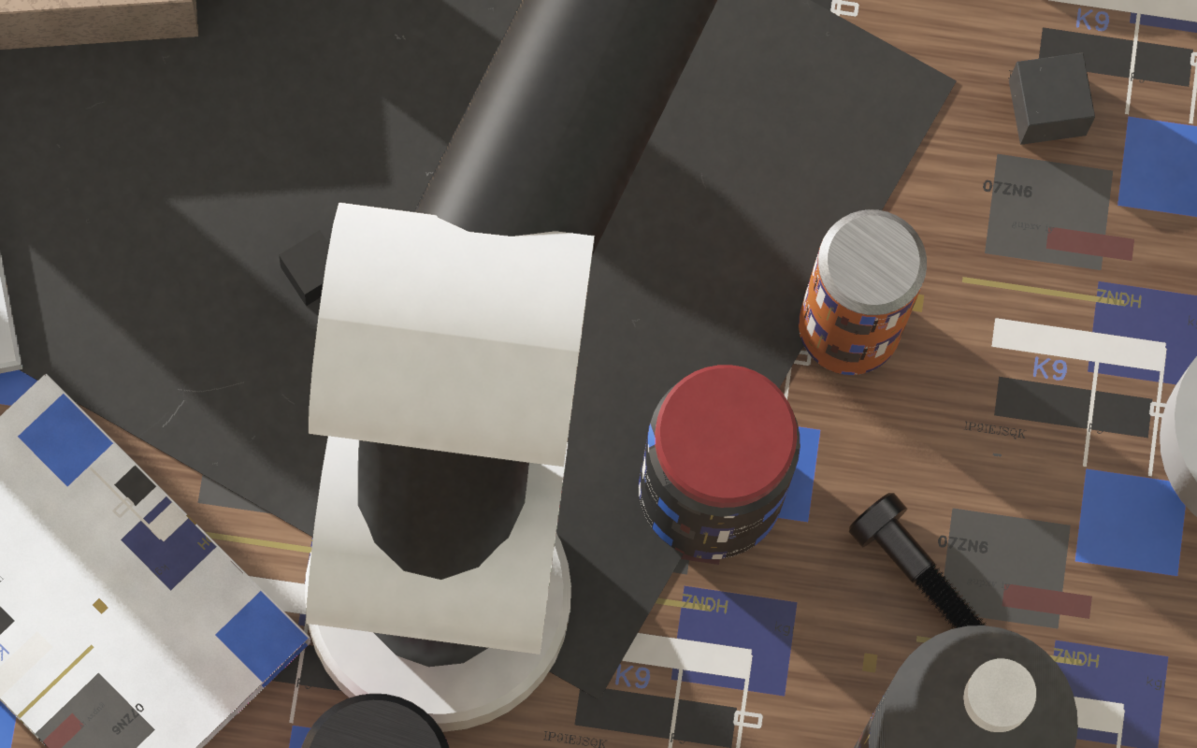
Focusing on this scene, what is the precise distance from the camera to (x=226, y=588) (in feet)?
7.472

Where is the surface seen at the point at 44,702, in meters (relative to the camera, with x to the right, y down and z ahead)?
(-0.276, 0.164, 2.261)

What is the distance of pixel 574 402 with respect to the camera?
2323 millimetres

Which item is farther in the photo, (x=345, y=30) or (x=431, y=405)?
(x=345, y=30)

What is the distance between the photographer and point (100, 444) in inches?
90.26

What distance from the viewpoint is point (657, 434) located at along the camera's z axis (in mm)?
2185

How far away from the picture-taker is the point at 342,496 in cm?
207.5

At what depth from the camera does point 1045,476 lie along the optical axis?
232.4 centimetres

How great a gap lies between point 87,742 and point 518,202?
469 millimetres

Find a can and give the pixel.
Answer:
(861, 292)

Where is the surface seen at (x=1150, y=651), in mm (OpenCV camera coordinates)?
(280, 141, 2305)

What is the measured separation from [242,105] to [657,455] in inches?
12.68

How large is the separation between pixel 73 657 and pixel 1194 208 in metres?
0.622

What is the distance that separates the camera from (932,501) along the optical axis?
7.609 feet

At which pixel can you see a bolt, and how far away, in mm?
(911, 558), 2289 mm

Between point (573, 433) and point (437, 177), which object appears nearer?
point (437, 177)

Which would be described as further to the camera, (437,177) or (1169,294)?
(1169,294)

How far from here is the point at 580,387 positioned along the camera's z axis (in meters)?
2.325

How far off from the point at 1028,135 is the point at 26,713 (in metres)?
0.591
